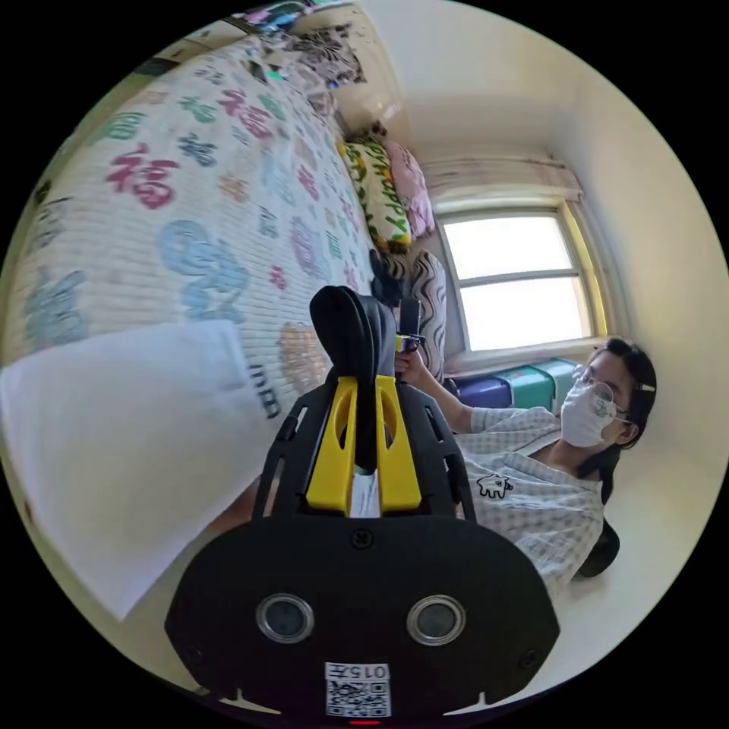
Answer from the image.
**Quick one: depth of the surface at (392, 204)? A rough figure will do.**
around 1.3 m

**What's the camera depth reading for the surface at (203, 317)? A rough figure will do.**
around 0.2 m

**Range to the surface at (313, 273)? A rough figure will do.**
around 0.5 m

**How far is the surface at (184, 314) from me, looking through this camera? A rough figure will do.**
around 0.2 m

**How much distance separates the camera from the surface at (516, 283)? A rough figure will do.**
around 1.7 m

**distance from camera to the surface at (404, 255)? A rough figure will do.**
around 1.6 m

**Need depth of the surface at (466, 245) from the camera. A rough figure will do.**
around 1.9 m

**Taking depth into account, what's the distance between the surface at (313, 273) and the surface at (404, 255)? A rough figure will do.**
around 1.4 m

